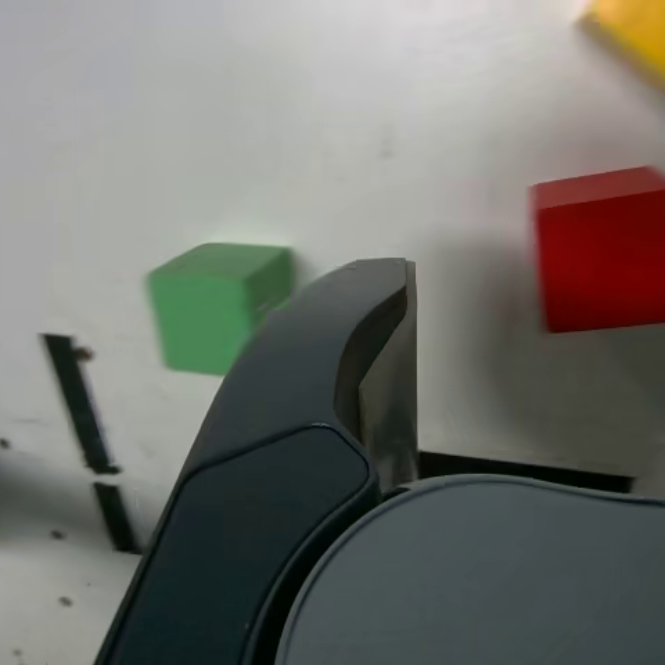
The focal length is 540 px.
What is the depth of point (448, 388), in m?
0.234
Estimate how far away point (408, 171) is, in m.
0.195
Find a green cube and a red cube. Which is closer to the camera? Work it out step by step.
Green cube: at (214, 294), depth ~ 19.4 cm
Red cube: at (604, 225), depth ~ 15.4 cm
Compare the depths: 15.4 < 19.4
Closer: red cube
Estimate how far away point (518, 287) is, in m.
0.205
